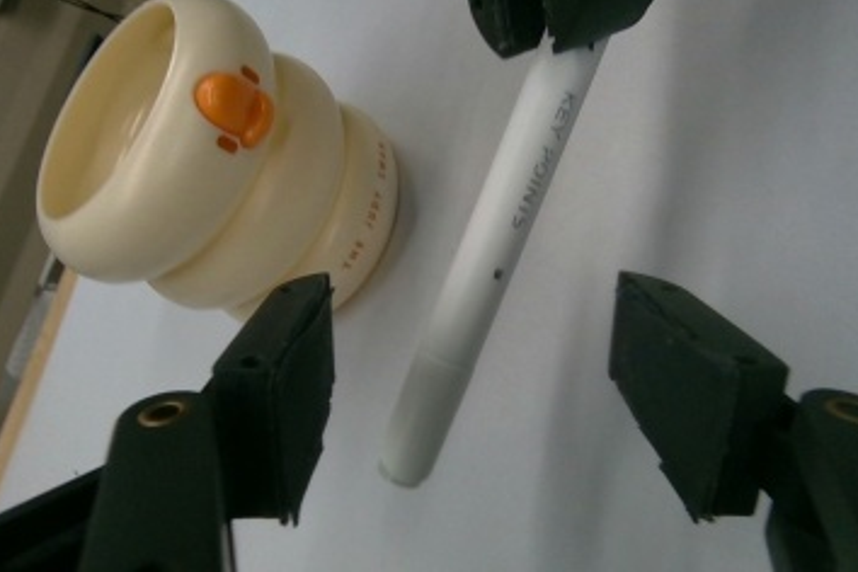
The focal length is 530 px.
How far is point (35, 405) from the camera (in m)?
0.358
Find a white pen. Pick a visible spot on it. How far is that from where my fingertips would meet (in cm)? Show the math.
Where the fingertips would meet: at (464, 316), depth ≈ 11.4 cm
White pen: at (561, 76), depth ≈ 10.7 cm
Ahead = object depth - fingertip depth = 10.7 - 11.4 = -0.7 cm
Right of the fingertips ≈ 1.9 cm
Down from the fingertips ≈ -4.9 cm
Straight-line distance = √(ahead² + right² + down²) = √((-0.7)² + 1.9² + (-4.9)²) = 5.3 cm
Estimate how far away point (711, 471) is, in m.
0.070
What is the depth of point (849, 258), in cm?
12.7
